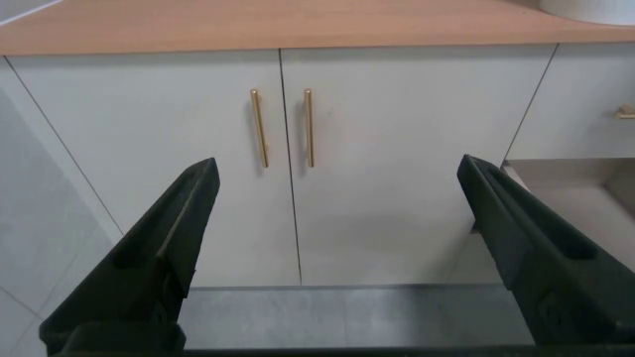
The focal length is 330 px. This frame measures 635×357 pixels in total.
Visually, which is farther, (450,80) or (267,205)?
(267,205)

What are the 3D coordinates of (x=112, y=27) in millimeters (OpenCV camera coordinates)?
(-311, -237, 498)

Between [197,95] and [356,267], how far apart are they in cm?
57.0

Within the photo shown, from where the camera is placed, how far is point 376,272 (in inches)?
34.20

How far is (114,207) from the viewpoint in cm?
67.9

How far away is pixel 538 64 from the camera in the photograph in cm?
50.2

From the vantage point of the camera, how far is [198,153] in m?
0.592

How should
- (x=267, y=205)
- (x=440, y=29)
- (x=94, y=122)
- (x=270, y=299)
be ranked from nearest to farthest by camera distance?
(x=440, y=29), (x=94, y=122), (x=267, y=205), (x=270, y=299)

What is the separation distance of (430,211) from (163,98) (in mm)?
566

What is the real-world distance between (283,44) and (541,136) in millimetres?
489

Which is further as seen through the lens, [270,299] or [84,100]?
[270,299]

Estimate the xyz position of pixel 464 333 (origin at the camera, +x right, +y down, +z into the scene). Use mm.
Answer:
(399, 407, 868)

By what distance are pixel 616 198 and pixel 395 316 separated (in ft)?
1.966

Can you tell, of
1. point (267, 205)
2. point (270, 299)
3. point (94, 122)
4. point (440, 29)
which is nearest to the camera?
point (440, 29)

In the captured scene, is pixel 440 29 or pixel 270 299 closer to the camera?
pixel 440 29

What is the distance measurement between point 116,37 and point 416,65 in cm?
44.3

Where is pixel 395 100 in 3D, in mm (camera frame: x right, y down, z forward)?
(130, -133, 534)

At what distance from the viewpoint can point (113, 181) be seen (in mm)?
635

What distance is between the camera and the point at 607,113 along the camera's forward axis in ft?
1.858

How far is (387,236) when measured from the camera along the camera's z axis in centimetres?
76.8

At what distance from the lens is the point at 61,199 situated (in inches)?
22.90

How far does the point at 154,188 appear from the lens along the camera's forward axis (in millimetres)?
648

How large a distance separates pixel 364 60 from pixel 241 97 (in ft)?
0.656
